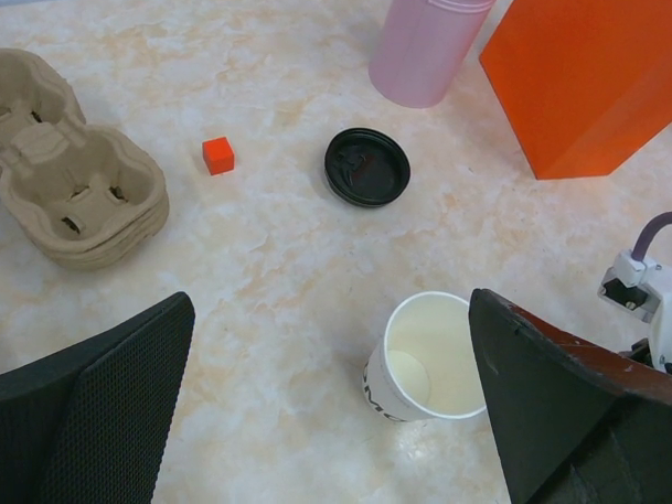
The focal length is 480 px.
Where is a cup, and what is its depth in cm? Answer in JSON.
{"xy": [438, 13], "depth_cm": 48.2}
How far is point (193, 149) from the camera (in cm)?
50.0
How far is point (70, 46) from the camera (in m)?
0.534
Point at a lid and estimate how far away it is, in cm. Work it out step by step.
Pixel: (366, 167)
Edges: (327, 149), (404, 187)
Apparent size = sqrt((404 - 327)^2 + (187 - 149)^2) = 86 px
Real size ≈ 9.1 cm
Depth = focal length * real size / apparent size = 480 * 9.1 / 86 = 50.8 cm
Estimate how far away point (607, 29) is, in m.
0.462
